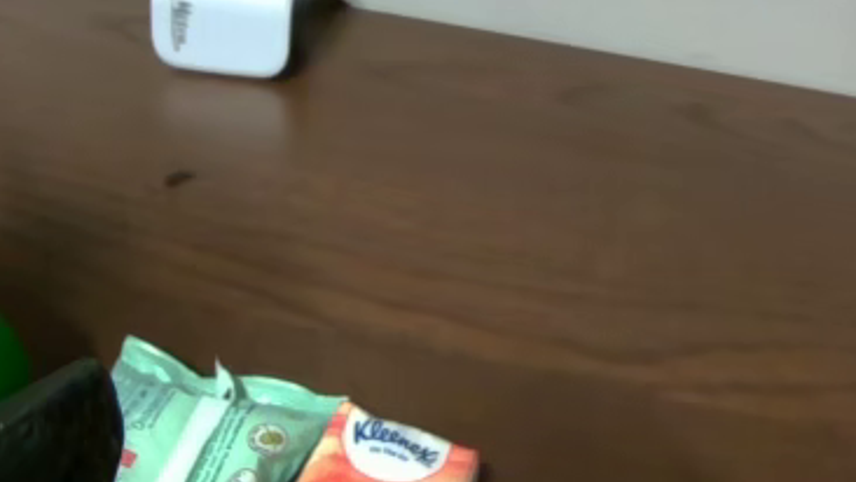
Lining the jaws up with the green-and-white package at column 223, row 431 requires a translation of 8.3 cm to the left and 10.7 cm down.
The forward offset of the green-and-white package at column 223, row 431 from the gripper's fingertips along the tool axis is 10.4 cm.
